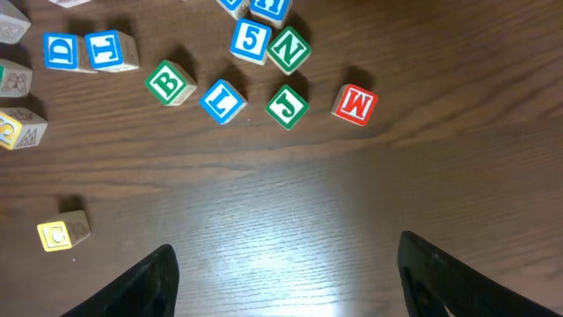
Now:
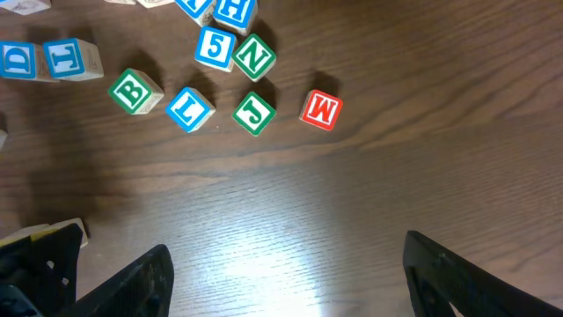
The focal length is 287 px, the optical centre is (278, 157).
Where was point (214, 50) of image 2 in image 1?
[249, 43]
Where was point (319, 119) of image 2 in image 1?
[353, 114]
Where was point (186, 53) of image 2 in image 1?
[221, 45]
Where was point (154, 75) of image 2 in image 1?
[188, 67]
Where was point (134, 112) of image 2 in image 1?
[168, 103]
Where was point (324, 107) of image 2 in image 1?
[358, 102]
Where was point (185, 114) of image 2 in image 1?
[218, 105]
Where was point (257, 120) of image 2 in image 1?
[290, 113]
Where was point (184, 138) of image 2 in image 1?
[215, 130]
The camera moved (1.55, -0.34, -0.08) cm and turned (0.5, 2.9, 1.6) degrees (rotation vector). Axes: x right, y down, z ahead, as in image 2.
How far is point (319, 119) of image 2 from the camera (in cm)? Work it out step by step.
In image 1: (353, 114)
Lens distortion: small
Without the rotation = (353, 114) rotated by (-0.5, -2.9, -1.6) degrees = (336, 115)
Shift in x = 336 - 319 = 17 px
Pixels from centre = 336 - 278 = 58 px
Depth = (focal length × move right - pixels from centre × move ahead) / shift = (287 × 1.55 - 58 × (-0.08)) / 17 = (444.85 - (-4.64)) / 17 = 449.49 / 17 = 26.4 cm
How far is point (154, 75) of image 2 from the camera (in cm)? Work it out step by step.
In image 1: (188, 67)
Lens distortion: small
Without the rotation = (188, 67) rotated by (-0.5, -2.9, -1.6) degrees = (170, 71)
Shift in x = 170 - 154 = 16 px
Pixels from centre = 170 - 278 = -108 px
Depth = (focal length × move right - pixels from centre × move ahead) / shift = (287 × 1.55 - (-108) × (-0.08)) / 16 = (444.85 - 8.64) / 16 = 436.21 / 16 = 27.3 cm
